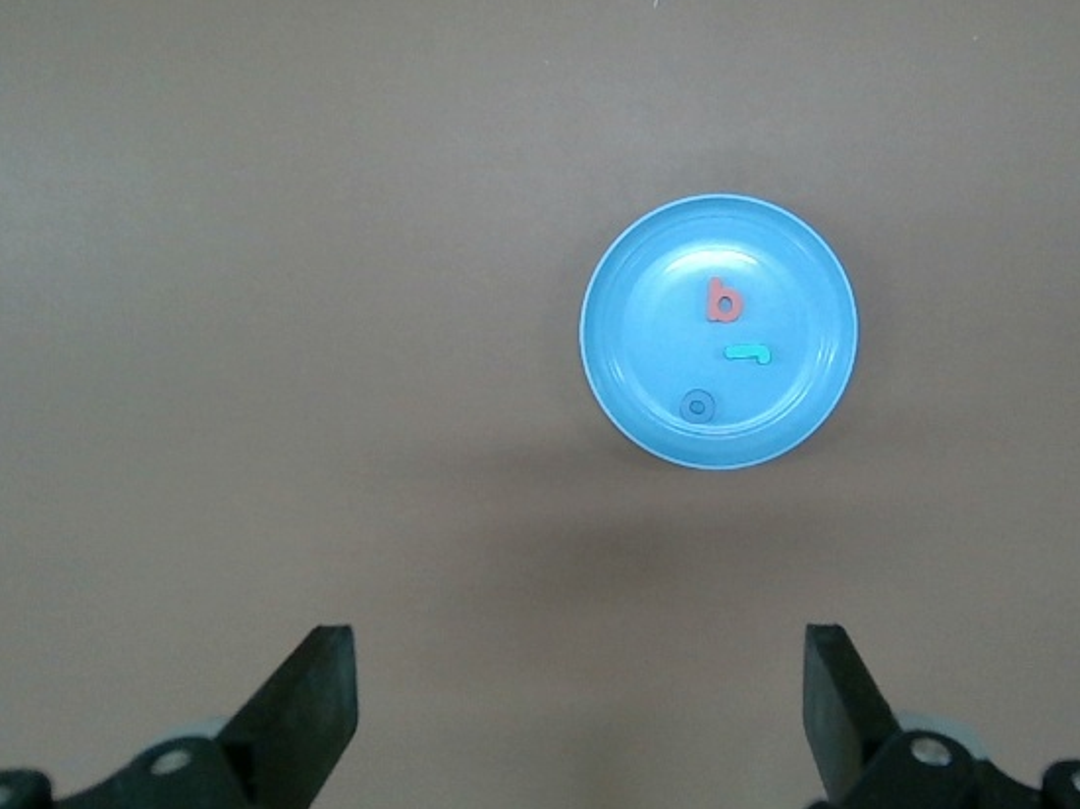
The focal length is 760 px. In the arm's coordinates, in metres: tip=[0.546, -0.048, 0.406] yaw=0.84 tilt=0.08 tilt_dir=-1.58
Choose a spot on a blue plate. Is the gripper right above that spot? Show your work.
Blue plate: pixel (717, 315)
Spot straight below the gripper: (648, 362)
Offset right in the picture ≈ 0.051 m
Offset up in the picture ≈ 0.034 m
Picture right, in the arm's axes = (cos(yaw), sin(yaw)) = (cos(0.84), sin(0.84)) = (0.667, 0.745)
Picture up, in the arm's axes = (-sin(yaw), cos(yaw)) = (-0.745, 0.667)
Move = offset right × picture right + offset up × picture up = 0.051 × (0.667, 0.745) + 0.034 × (-0.745, 0.667) = (0.009, 0.061) m
New position = tip + move = (0.546, -0.048) + (0.009, 0.061) = (0.555, 0.013) m
Distance to move = √(0.009² + 0.061²) = 0.062 m
Lined up (within 0.02 m)? 0.062 ≥ 0.02, so no
